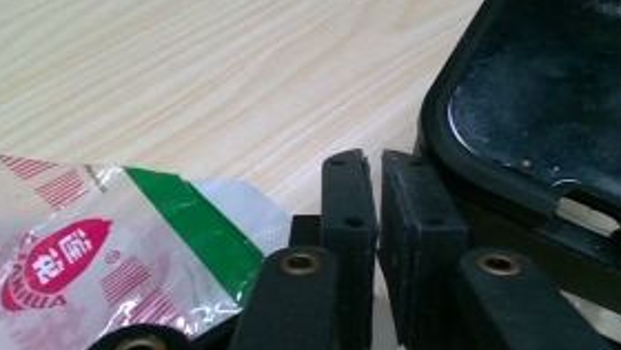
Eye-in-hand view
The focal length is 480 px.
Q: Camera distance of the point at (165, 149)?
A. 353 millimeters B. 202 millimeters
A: B
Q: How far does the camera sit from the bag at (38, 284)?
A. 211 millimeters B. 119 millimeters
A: B
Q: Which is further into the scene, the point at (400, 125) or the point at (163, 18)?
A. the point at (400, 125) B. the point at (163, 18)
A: B
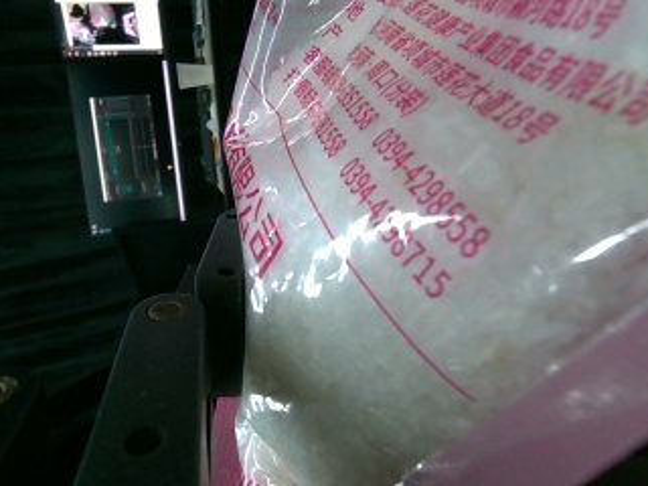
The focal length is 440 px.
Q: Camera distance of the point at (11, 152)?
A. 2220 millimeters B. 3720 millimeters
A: A
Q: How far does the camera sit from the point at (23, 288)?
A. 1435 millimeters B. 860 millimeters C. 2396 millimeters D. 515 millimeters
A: C
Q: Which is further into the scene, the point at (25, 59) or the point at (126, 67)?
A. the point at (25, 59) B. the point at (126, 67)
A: A
